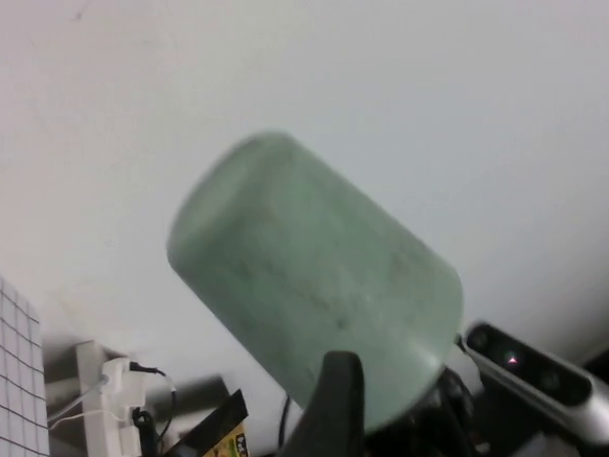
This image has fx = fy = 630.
Give the 3D distance separating the spot at (535, 98) and the spot at (523, 207). [centimeters] Reply in plain English. -> I get 37.2 cm.
Work out how far the spot at (523, 207) is from the camera's viewpoint. [centimeters] Reply in plain English. -> Roughly 118.9 cm.
How far apart are the spot at (350, 64) and the spot at (52, 400) in real space, point to point (centimeters)? Reply in plain English. -> My estimate is 90.4 cm.
The spot at (52, 400) or the spot at (535, 98), which one's closer? Reply in plain English. -> The spot at (535, 98) is nearer the lens.
How far from the spot at (495, 205) is the spot at (495, 123) (centimeters)? Reply in plain English. -> Straight line: 28.7 cm.
Compute the depth of the spot at (68, 384) in camera coordinates. [centimeters] Reply in plain English. -> Roughly 123.4 cm.
Taking the spot at (350, 64) as the reference, how far behind it is the spot at (495, 123) in depth (centimeters)? Reply in plain English. -> Roughly 19.5 cm farther from the camera.
What depth does the camera see the spot at (495, 205) at (centimeters)? Reply in plain English. -> About 114.2 cm.
